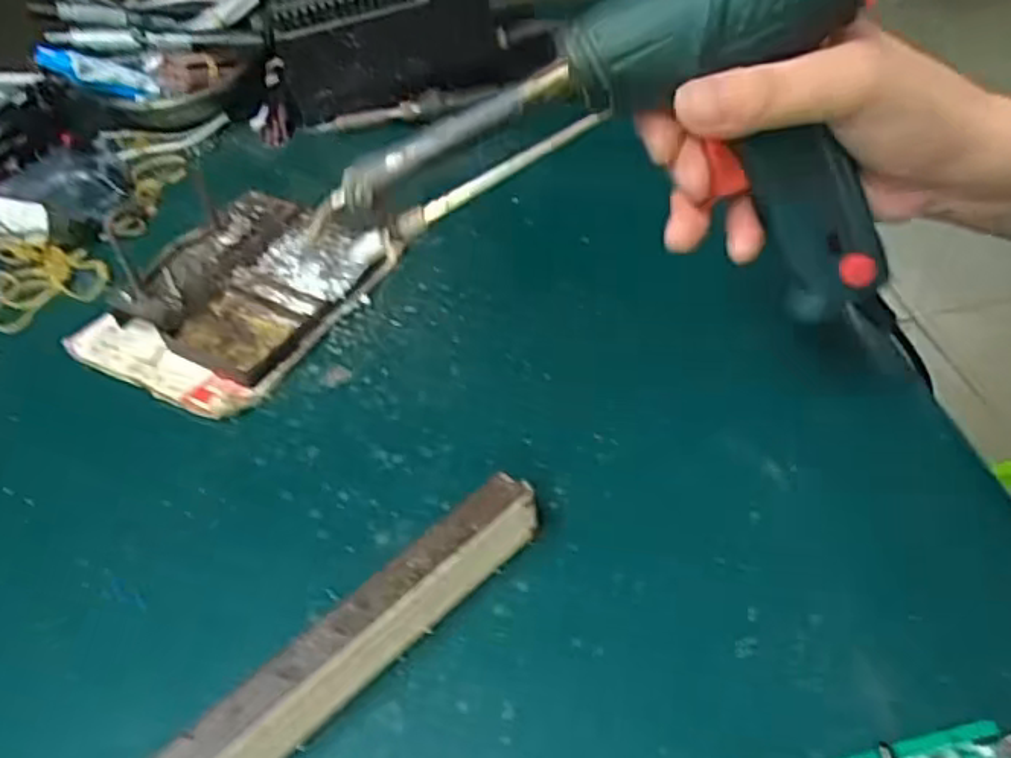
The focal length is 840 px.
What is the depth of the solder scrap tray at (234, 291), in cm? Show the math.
Edge pixels: (65, 347), (403, 234)
True size: about 19.4 cm
Apparent size = sqrt((403 - 65)^2 + (347 - 234)^2) = 356 px
Distance from the camera = focal length * true size / apparent size = 840 * 19.4 / 356 = 45.8 cm
